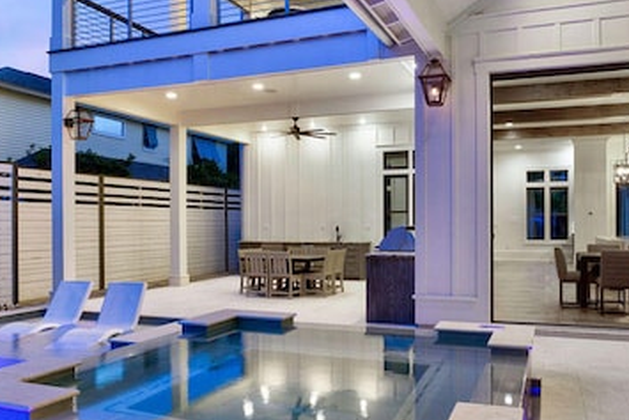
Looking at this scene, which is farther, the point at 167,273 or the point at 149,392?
the point at 167,273

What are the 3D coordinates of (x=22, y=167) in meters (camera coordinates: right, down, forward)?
(-4.33, -0.62, 8.14)

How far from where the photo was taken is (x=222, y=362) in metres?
4.16

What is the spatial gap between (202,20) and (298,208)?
553 centimetres

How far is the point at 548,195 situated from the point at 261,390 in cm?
1251

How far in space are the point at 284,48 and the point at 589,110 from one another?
605 centimetres

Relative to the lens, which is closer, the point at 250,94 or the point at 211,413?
the point at 211,413

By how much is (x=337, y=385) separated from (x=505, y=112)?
7.42 meters

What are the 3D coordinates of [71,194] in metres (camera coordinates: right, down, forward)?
(-3.49, -0.22, 7.85)

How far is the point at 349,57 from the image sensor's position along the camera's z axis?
19.8ft

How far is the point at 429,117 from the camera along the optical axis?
566cm

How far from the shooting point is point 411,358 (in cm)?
407

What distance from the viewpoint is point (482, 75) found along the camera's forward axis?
18.0 ft

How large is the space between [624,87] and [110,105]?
7611mm

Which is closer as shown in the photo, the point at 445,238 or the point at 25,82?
the point at 445,238

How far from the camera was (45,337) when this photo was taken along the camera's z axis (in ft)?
18.5

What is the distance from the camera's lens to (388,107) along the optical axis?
8.55 meters

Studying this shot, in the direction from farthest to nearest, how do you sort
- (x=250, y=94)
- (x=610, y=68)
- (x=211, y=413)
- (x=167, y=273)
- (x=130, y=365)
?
(x=167, y=273) → (x=250, y=94) → (x=610, y=68) → (x=130, y=365) → (x=211, y=413)

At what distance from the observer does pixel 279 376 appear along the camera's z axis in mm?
3855

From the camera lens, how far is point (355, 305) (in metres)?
7.68

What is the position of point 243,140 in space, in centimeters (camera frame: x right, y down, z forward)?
(-157, -155, 1213)

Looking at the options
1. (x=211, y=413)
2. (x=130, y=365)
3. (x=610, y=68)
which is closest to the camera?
(x=211, y=413)

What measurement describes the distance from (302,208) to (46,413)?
375 inches
